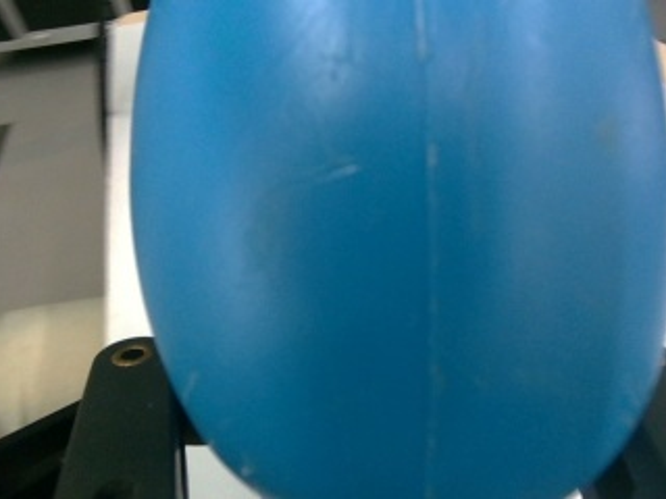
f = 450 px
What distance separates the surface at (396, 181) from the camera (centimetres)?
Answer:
4.6 centimetres
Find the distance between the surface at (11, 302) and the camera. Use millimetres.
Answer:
1078 millimetres
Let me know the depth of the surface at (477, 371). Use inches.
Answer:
2.0 inches
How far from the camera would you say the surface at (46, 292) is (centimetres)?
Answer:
109.6 centimetres
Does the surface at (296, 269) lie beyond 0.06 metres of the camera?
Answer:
no
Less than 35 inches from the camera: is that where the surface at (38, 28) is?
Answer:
no
